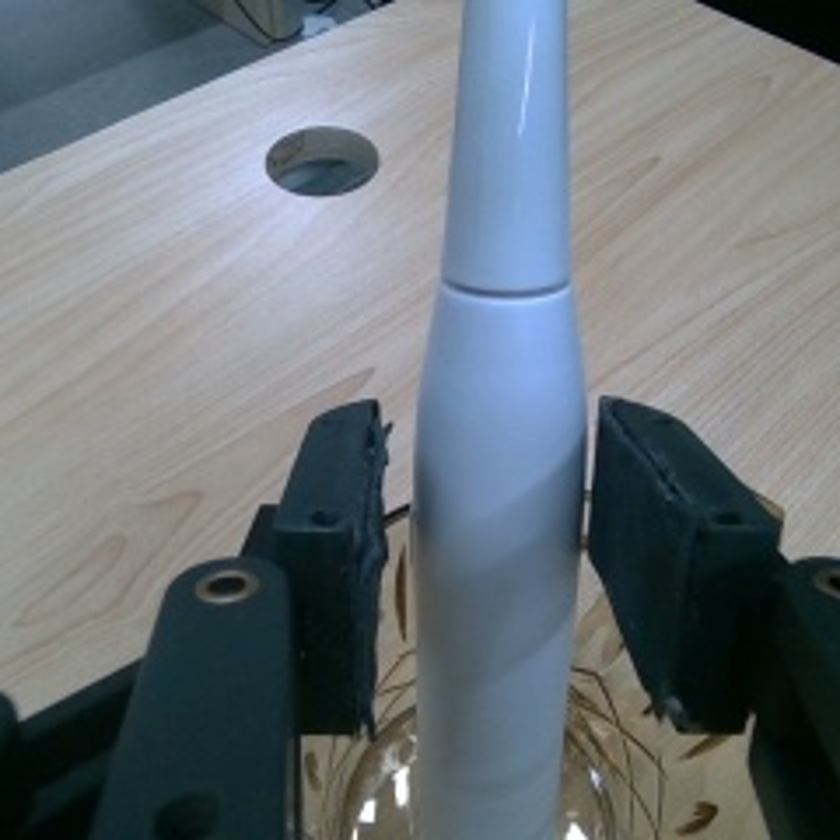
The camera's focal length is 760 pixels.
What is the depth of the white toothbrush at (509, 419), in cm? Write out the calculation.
True span ≈ 1.9 cm
Edges: (418, 419), (586, 420)
Span in the image = √((586 − 418)² + (420 − 419)²) = 168 px
Distance = focal length × true span / span in the image = 760 × 1.9 / 168 = 8.6 cm
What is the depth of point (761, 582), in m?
0.072
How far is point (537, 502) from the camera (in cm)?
8.5
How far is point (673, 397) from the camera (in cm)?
25.8
